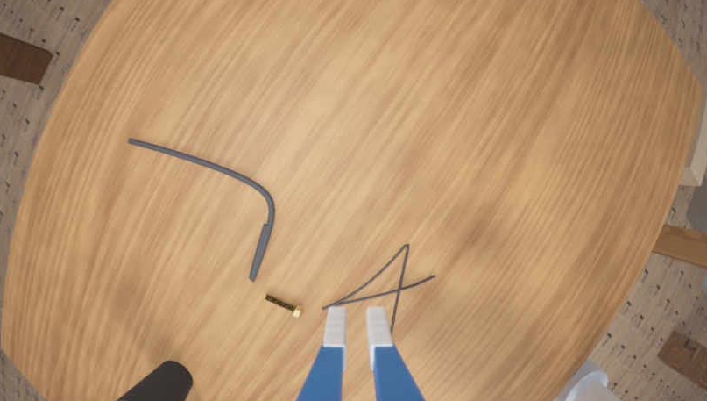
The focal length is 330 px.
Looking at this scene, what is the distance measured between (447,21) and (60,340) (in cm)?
71.3

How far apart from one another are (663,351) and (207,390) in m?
2.593

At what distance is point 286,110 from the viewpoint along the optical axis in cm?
33.1

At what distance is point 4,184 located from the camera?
3.842ft

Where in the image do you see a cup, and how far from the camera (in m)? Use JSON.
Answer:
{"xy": [159, 390], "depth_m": 0.285}

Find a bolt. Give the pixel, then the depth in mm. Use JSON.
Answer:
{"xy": [286, 306], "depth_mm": 340}

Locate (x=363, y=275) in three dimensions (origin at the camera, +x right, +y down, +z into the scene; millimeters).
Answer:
(10, 81, 349)

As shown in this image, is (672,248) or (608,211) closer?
(608,211)

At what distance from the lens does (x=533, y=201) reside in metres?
0.348

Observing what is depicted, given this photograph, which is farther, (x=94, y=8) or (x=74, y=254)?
(x=94, y=8)

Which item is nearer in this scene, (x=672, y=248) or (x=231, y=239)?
(x=231, y=239)

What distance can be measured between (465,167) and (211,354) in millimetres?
372

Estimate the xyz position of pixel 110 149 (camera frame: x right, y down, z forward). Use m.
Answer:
(-0.298, -0.062, 0.327)

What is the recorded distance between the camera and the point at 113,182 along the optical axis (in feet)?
1.086

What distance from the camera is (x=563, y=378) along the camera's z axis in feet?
1.227

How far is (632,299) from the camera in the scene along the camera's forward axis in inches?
52.47

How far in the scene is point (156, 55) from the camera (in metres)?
0.320

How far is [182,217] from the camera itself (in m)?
0.338
